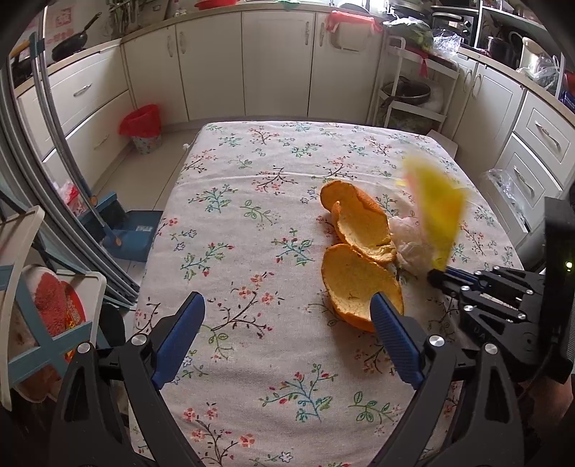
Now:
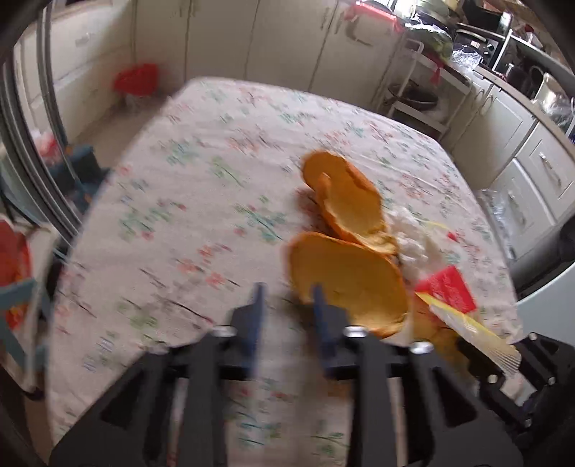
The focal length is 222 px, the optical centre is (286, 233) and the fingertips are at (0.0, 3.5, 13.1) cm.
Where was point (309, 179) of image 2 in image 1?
[325, 208]
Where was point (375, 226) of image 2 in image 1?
[382, 240]
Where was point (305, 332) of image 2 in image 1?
[337, 327]
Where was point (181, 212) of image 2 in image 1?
[230, 251]
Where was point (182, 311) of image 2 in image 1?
[246, 326]
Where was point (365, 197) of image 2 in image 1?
[372, 217]
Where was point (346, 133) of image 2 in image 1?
[350, 155]
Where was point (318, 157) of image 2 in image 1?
[330, 186]
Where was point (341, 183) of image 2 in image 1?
[351, 207]
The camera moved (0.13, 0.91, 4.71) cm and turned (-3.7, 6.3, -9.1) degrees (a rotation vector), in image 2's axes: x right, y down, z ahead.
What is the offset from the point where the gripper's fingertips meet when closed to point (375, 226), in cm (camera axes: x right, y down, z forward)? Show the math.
Match in image 1: (382, 240)
Lens distortion: too large to triangulate
Estimated depth ≈ 16.1 cm
Right of the camera ≈ 6.9 cm
Down from the camera ≈ -0.6 cm
From the fingertips = (right, down, depth) - fingertips = (6.9, -0.6, 16.1) - (0.0, 3.5, 13.1) = (6.9, -4.1, 3.0) cm
Between the fingers? no
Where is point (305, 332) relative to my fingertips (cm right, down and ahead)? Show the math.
Match in image 1: (337, 327)
Lens distortion: too large to triangulate
Estimated depth ≈ 12.1 cm
Right of the camera ≈ 1.1 cm
Down from the camera ≈ 5.8 cm
From the fingertips = (right, down, depth) - fingertips = (1.1, 5.8, 12.1) - (0.0, 3.5, 13.1) = (1.1, 2.3, -1.0) cm
Between the fingers? no
